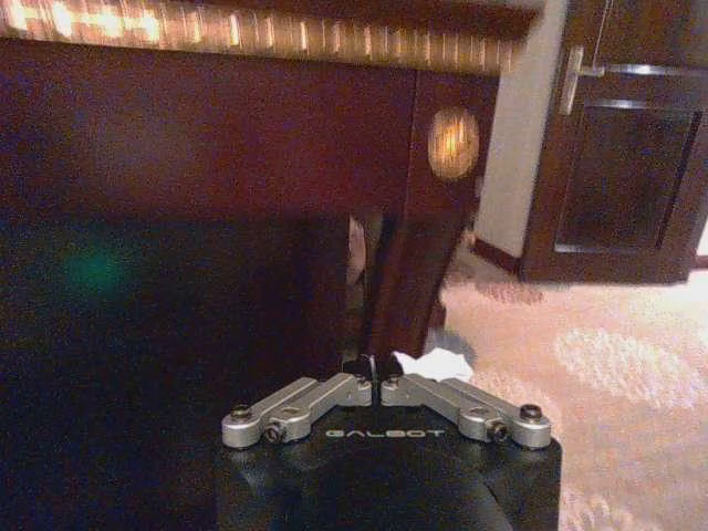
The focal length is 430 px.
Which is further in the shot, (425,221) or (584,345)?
(584,345)

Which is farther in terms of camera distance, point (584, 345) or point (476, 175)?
point (584, 345)

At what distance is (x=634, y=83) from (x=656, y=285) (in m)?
0.968

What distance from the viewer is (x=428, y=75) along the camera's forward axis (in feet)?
1.026

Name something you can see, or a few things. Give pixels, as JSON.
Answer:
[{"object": "white tissue wad", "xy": [434, 363]}]

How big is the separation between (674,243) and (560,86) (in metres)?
0.960

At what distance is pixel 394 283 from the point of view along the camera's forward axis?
411mm

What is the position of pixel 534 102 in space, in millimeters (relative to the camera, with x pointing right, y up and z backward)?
(845, 757, -1962)

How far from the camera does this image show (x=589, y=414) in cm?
116.6

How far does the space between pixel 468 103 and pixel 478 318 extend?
1446 millimetres

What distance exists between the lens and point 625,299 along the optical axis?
1.916 m

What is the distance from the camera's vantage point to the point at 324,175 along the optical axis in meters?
0.322

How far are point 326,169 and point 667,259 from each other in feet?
7.648

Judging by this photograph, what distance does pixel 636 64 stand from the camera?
68.97 inches

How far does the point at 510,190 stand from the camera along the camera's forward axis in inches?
84.44

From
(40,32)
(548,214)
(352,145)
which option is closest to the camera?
(40,32)

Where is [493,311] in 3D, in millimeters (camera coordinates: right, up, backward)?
(581, -174, -1740)

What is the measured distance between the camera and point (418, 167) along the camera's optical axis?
341 millimetres
